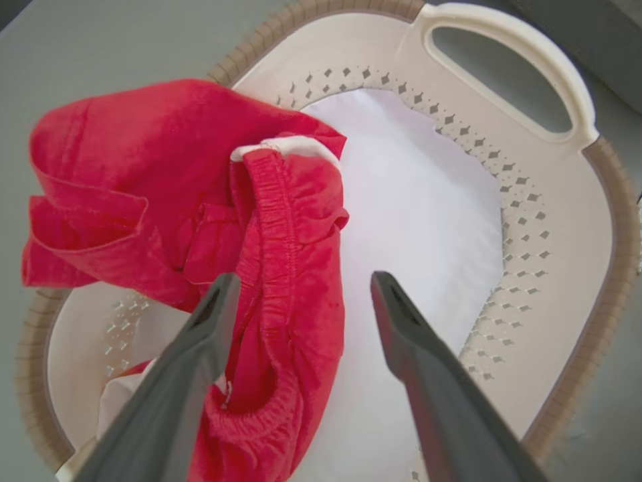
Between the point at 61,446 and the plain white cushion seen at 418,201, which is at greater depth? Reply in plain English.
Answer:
Between the point at 61,446 and the plain white cushion seen at 418,201, the object deeper in the scene is the plain white cushion seen at 418,201.
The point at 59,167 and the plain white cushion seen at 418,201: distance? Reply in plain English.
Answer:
The estimated distance from the plain white cushion seen at 418,201 to the point at 59,167 is 22.6 cm.
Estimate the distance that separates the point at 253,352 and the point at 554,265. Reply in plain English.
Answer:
A straight line from the point at 253,352 to the point at 554,265 would be 19.3 cm long.
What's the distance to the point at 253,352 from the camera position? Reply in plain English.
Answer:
Looking through the camera, the point at 253,352 is about 16.3 cm away.
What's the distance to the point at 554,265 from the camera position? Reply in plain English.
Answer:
The distance between the camera and the point at 554,265 comes out to 21.2 cm.
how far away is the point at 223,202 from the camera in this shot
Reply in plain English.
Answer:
The distance between the camera and the point at 223,202 comes out to 19.3 cm.
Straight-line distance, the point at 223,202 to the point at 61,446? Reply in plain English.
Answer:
The 3D distance between the point at 223,202 and the point at 61,446 comes to 14.4 cm.
